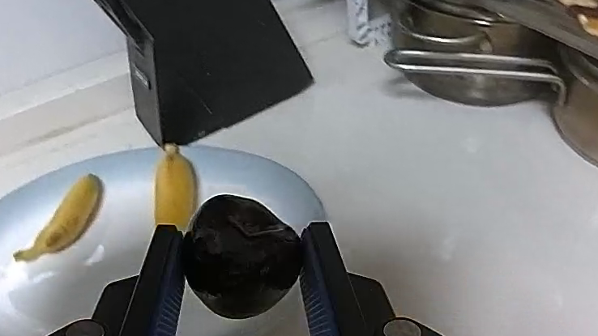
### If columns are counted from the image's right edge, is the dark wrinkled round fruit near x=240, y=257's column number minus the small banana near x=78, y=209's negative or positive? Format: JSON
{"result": "negative"}

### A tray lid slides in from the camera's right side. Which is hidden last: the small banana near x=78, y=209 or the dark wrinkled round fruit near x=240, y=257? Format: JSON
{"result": "the small banana"}

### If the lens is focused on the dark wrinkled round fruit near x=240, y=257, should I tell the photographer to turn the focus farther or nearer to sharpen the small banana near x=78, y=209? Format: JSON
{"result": "farther"}

